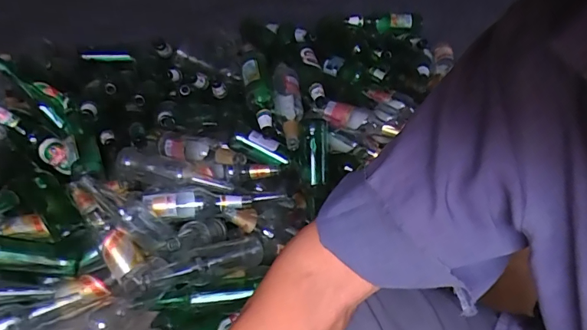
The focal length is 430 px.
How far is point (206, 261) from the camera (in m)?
0.796
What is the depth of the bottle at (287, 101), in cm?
109.7
